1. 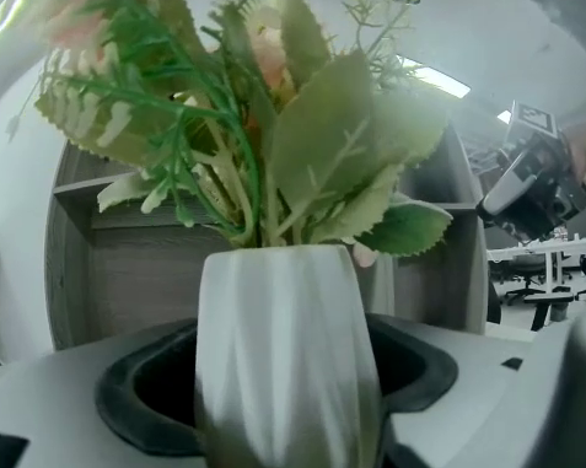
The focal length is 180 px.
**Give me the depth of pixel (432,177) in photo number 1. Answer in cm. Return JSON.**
{"value_cm": 38.3}

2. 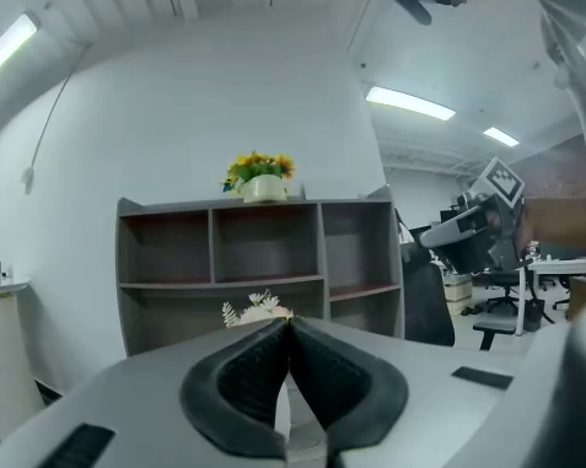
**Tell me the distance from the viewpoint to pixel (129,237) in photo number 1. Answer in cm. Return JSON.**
{"value_cm": 30.6}

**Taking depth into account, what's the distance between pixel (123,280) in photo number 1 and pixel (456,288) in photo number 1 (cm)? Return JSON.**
{"value_cm": 71.3}

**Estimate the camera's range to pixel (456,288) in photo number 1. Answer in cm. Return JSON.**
{"value_cm": 33.5}

